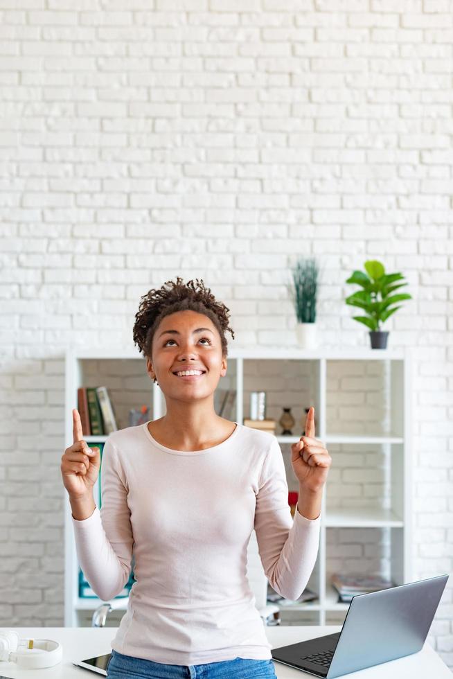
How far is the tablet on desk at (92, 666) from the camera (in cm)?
173.9
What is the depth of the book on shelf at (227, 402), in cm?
352.0
